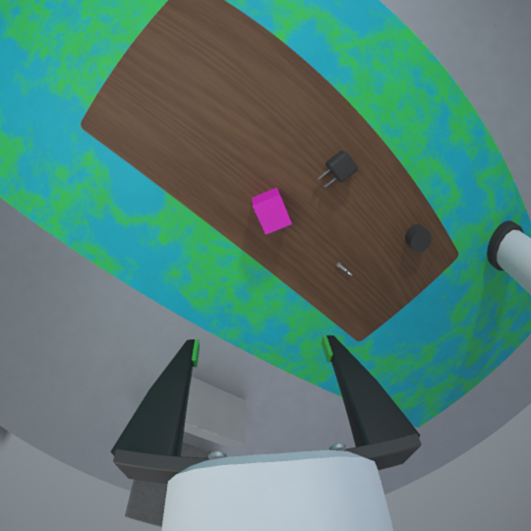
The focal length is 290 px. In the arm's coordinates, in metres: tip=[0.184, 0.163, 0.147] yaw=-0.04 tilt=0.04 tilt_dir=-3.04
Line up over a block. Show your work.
Block: pixel (270, 210)
Where the gripper would land: (254, 202)
Error right in the picture ≈ 0.018 m
Error up in the picture ≈ 0.001 m
Picture right, in the arm's axes = (cos(yaw), sin(yaw)) = (cos(-0.04), sin(-0.04)) = (0.999, -0.040)
Picture up, in the arm's axes = (-sin(yaw), cos(yaw)) = (0.040, 0.999)
Move = error right × picture right + error up × picture up = 0.018 × (0.999, -0.040) + 0.001 × (0.040, 0.999) = (0.018, 0.000) m
New position = tip + move = (0.184, 0.163) + (0.018, 0.000) = (0.202, 0.163) m
Length of the move = √(0.018² + 0.000²) = 0.018 m
Already lined up (within 0.02 m)? 0.018 < 0.02, so yes
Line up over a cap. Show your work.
Cap: pixel (418, 238)
Where the gripper would land: (254, 202)
Error right in the picture ≈ 0.228 m
Error up in the picture ≈ -0.037 m
Picture right, in the arm's axes = (cos(yaw), sin(yaw)) = (cos(-0.04), sin(-0.04)) = (0.999, -0.040)
Picture up, in the arm's axes = (-sin(yaw), cos(yaw)) = (0.040, 0.999)
Move = error right × picture right + error up × picture up = 0.228 × (0.999, -0.040) + (-0.037) × (0.040, 0.999) = (0.226, -0.046) m
New position = tip + move = (0.184, 0.163) + (0.226, -0.046) = (0.410, 0.117) m
Length of the move = √(0.226² + (-0.046)²) = 0.231 m
Already lined up (within 0.02 m)? 0.231 ≥ 0.02, so no
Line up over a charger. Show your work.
Charger: pixel (339, 167)
Where the gripper would land: (254, 202)
Error right in the picture ≈ 0.098 m
Error up in the picture ≈ 0.050 m
Picture right, in the arm's axes = (cos(yaw), sin(yaw)) = (cos(-0.04), sin(-0.04)) = (0.999, -0.040)
Picture up, in the arm's axes = (-sin(yaw), cos(yaw)) = (0.040, 0.999)
Move = error right × picture right + error up × picture up = 0.098 × (0.999, -0.040) + 0.050 × (0.040, 0.999) = (0.100, 0.046) m
New position = tip + move = (0.184, 0.163) + (0.100, 0.046) = (0.284, 0.209) m
Length of the move = √(0.100² + 0.046²) = 0.110 m
Already lined up (within 0.02 m)? 0.110 ≥ 0.02, so no
